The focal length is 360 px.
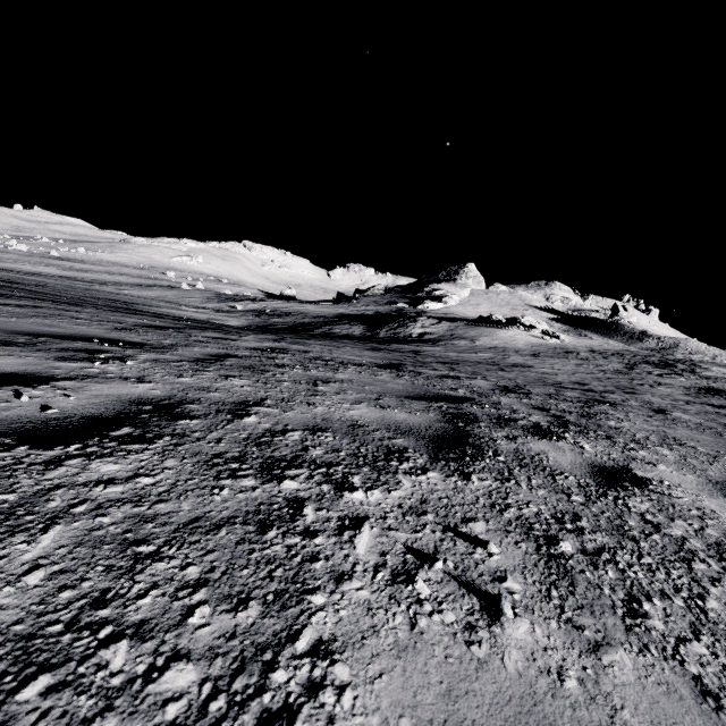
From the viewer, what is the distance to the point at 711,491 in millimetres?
2580

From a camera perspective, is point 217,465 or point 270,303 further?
point 270,303

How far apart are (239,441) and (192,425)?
1.09ft

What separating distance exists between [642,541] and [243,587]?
5.81ft

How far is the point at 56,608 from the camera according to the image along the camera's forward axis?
84 centimetres

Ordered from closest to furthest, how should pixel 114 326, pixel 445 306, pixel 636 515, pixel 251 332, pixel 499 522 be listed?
pixel 499 522
pixel 636 515
pixel 114 326
pixel 251 332
pixel 445 306

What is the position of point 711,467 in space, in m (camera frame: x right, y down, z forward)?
(3.10, 0.93, 3.23)

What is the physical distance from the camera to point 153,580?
97cm

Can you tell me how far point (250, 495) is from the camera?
1.46 m

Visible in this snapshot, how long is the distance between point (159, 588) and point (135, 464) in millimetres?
751

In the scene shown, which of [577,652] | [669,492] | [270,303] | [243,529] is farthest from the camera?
[270,303]

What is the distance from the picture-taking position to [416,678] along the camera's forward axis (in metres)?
0.84

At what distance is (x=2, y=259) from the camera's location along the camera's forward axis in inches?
2215

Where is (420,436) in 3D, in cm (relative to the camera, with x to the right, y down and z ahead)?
(42, 53, 263)

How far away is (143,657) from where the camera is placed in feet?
2.53

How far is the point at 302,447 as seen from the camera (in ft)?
6.70

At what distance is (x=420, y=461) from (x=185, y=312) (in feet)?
97.3

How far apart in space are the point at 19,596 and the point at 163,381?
2.18 m

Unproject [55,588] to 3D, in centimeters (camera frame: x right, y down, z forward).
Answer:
(-76, 55, 89)

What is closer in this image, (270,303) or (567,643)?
(567,643)

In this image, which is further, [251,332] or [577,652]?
[251,332]

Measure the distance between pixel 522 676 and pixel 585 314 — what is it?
80991mm

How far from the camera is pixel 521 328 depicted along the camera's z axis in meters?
29.2
